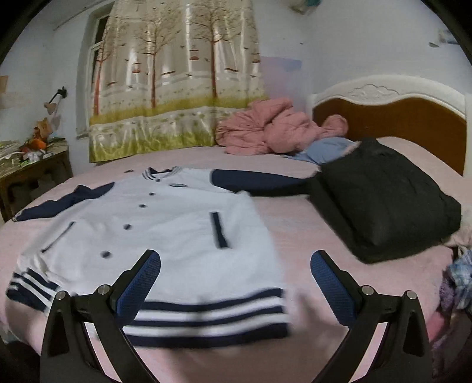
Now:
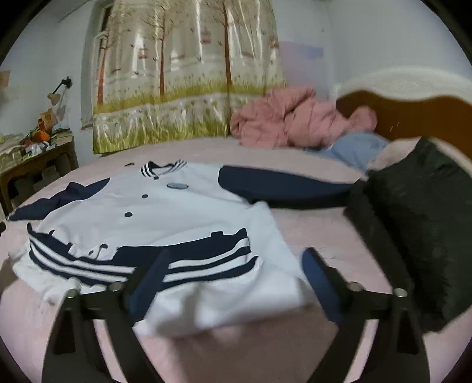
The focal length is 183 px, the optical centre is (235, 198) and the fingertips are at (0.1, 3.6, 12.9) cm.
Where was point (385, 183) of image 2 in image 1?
[328, 172]
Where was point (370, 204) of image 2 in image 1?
[323, 189]
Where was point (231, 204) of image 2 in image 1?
[223, 194]
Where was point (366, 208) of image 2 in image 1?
[319, 191]
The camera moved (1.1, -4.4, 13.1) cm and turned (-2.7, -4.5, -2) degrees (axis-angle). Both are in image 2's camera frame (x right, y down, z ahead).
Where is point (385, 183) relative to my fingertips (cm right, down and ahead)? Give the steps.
In image 1: (328, 172)
Lens distortion: too large to triangulate
Estimated depth ≈ 20.0 cm
Right of the camera ≈ 22.2 cm
Down from the camera ≈ -2.2 cm
From the fingertips = (right, down, depth) - fingertips = (22.2, -2.2, 20.0) - (0.1, 3.6, 12.9) = (22.1, -5.8, 7.1) cm
Would closing now pinch that exact spot? no
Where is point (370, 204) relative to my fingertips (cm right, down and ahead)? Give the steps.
In image 1: (323, 189)
Lens distortion: too large to triangulate
Estimated depth ≈ 23.6 cm
Right of the camera ≈ 22.0 cm
Down from the camera ≈ 1.0 cm
From the fingertips = (right, down, depth) - fingertips = (22.0, 1.0, 23.6) - (0.1, 3.6, 12.9) = (21.9, -2.6, 10.7) cm
Would closing now pinch that exact spot? no
